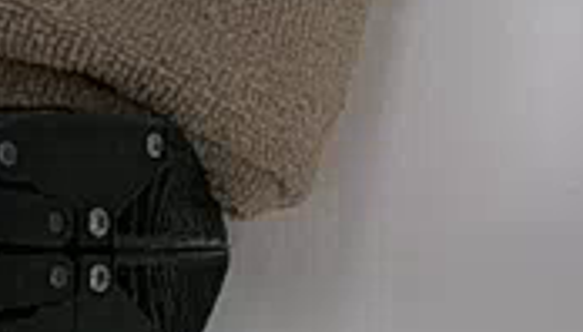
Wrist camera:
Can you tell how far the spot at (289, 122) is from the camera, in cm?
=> 20.6 centimeters
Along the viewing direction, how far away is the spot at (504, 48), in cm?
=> 27.5 centimeters
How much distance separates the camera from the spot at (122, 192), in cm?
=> 17.0 centimeters
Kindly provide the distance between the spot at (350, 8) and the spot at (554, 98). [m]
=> 0.097 meters
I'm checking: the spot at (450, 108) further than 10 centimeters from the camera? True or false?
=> true
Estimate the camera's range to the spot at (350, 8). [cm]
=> 22.9 centimeters
